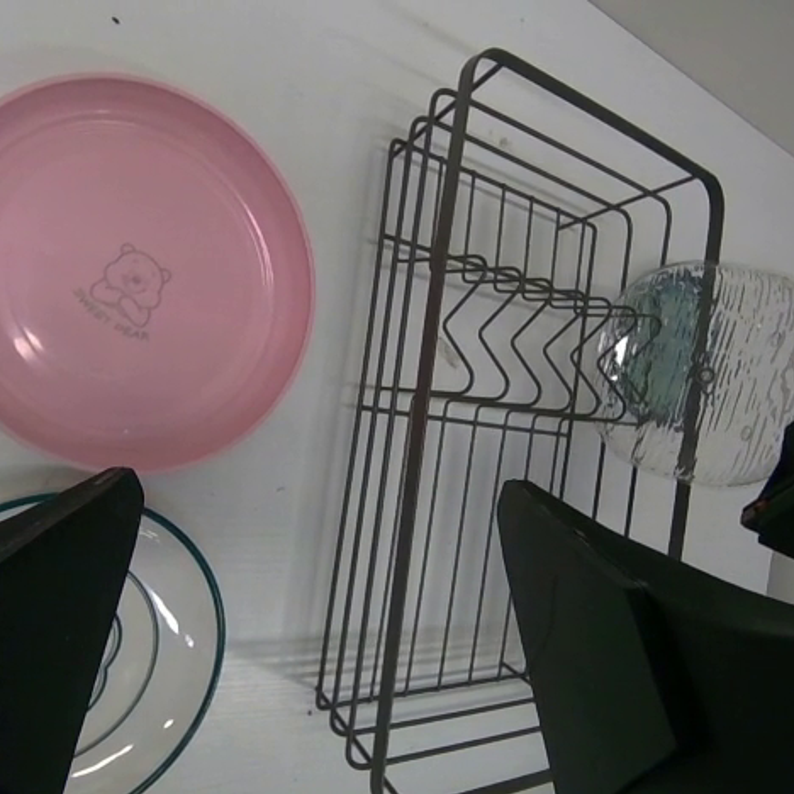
| the rack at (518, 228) forward distance from tips along the tool axis | 36 cm |
| the pink plate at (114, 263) forward distance from tips along the tool axis | 20 cm |
| required lateral move for the rack | right |
| the pink plate horizontal side vs hand | left |
